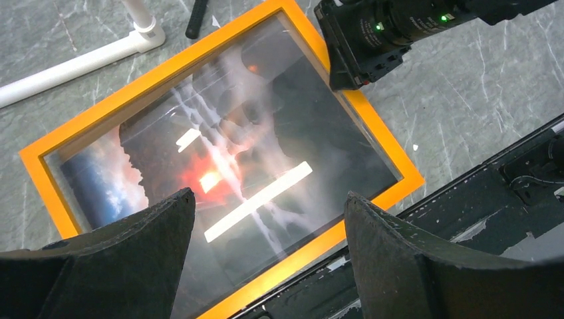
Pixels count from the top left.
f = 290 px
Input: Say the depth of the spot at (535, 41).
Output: 48.9 cm
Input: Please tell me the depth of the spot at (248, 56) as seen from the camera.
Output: 42.8 cm
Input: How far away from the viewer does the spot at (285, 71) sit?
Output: 44.7 cm
